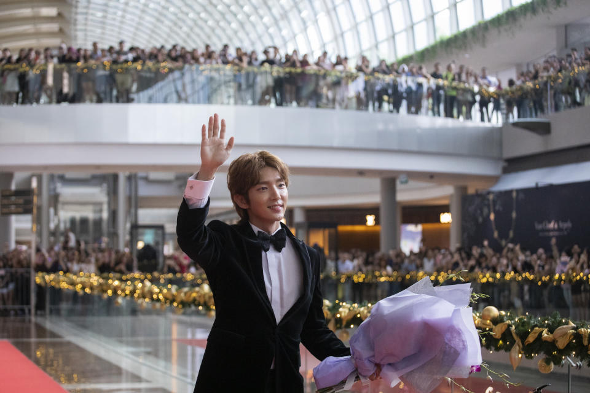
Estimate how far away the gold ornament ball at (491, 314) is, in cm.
441.4
